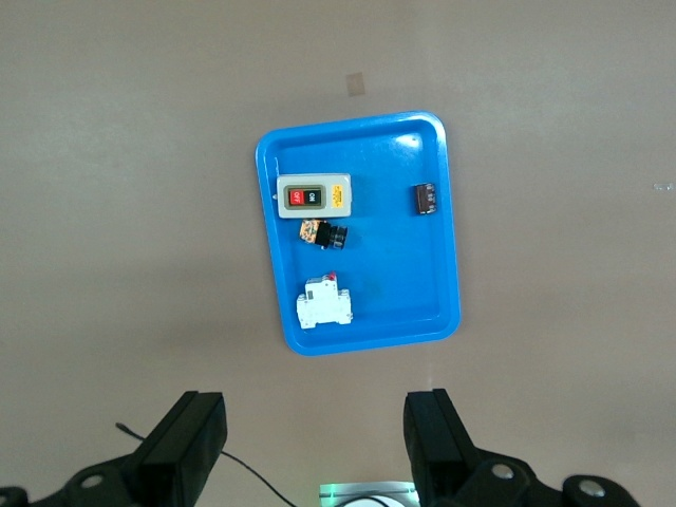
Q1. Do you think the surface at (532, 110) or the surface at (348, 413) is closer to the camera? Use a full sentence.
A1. Of the surface at (532, 110) and the surface at (348, 413), the camera is closer to the surface at (532, 110).

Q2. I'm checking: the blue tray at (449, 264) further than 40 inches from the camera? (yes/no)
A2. no

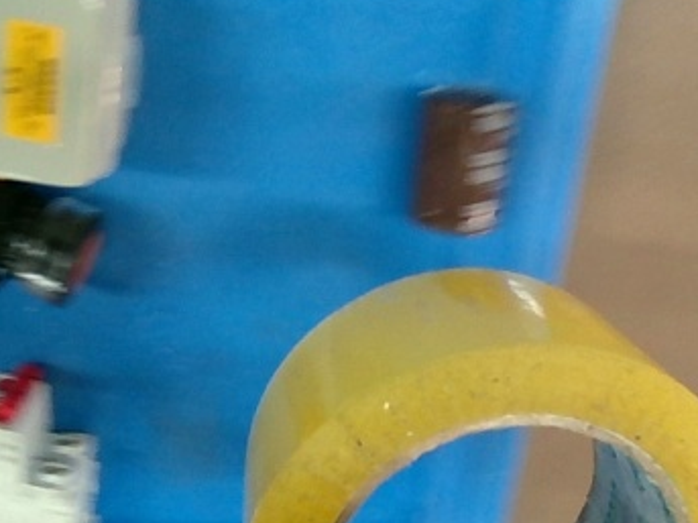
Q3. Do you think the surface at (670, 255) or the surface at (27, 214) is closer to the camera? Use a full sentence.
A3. Of the surface at (670, 255) and the surface at (27, 214), the camera is closer to the surface at (27, 214).

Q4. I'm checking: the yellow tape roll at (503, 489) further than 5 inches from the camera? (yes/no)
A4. yes

